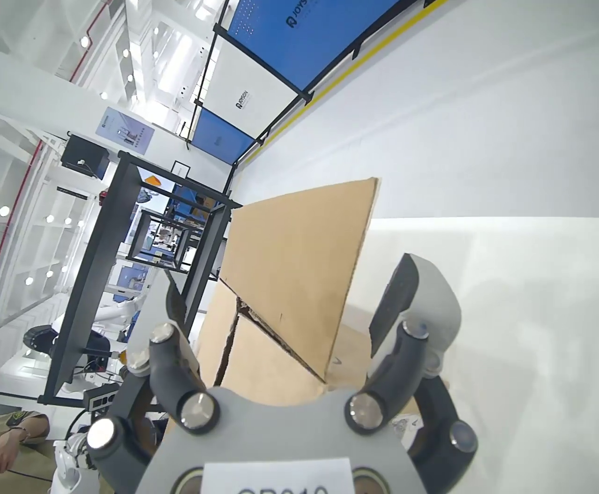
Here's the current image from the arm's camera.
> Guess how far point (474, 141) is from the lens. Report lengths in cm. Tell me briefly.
Roughly 91 centimetres.
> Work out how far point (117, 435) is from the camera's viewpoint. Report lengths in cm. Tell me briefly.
It's 6 centimetres away.
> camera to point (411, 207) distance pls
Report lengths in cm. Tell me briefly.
I'd estimate 108 centimetres.
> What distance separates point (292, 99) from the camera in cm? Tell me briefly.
Close to 268 centimetres.
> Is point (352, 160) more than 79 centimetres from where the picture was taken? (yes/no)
yes
